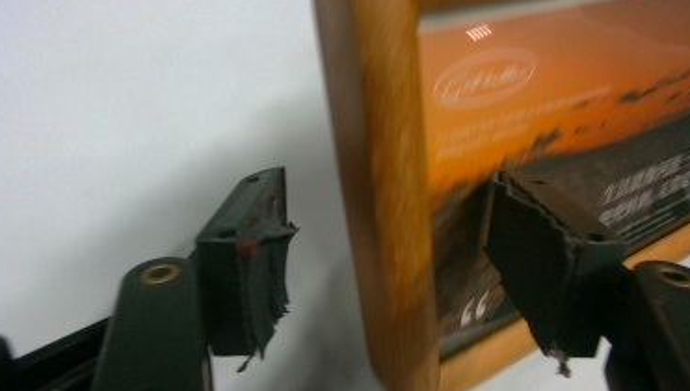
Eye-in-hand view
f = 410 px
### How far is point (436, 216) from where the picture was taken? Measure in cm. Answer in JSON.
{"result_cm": 9.6}

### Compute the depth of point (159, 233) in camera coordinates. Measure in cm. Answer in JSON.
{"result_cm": 14.0}

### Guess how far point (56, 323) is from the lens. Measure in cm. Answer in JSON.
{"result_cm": 12.0}

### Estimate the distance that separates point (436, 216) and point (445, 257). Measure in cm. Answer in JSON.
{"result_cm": 1.0}

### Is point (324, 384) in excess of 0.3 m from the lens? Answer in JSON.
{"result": false}

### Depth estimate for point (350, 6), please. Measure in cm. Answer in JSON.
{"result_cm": 6.9}

